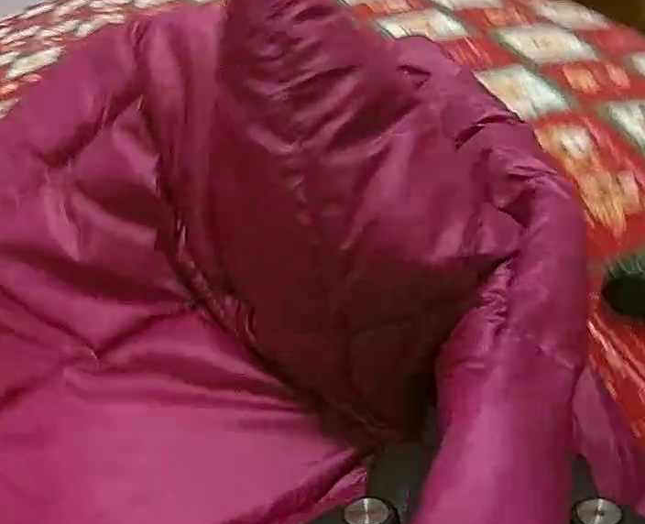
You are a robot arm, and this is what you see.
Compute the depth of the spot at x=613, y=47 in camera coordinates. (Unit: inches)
17.5
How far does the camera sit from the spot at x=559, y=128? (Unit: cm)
34.0
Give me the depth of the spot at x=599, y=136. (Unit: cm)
32.8
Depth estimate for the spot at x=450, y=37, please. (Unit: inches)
18.9
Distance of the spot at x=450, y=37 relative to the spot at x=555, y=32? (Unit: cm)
10.6
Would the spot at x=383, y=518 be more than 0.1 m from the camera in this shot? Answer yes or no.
no
